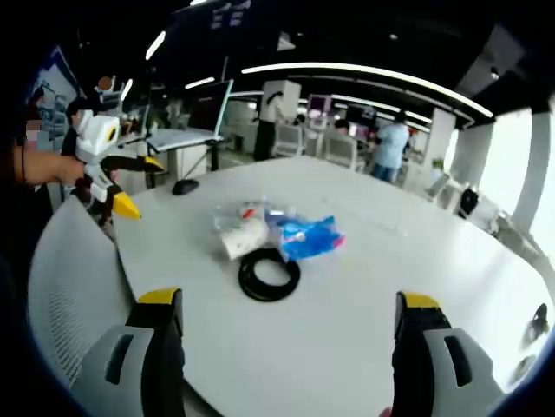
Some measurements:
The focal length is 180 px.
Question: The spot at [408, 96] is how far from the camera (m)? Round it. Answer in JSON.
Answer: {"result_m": 3.62}

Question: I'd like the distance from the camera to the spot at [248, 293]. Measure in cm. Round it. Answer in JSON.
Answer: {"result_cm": 26}

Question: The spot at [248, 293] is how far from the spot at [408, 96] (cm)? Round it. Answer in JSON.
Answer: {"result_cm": 596}

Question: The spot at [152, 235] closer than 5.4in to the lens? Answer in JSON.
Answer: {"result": false}

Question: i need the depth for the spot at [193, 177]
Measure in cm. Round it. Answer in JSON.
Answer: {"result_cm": 64}

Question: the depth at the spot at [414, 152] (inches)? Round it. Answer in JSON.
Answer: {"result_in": 169}

